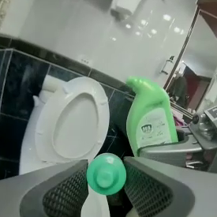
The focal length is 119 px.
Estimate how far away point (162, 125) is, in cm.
17.8
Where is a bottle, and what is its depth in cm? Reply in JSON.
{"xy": [150, 119], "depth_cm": 18.0}
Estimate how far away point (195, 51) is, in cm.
101.1
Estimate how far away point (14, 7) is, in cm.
32.8
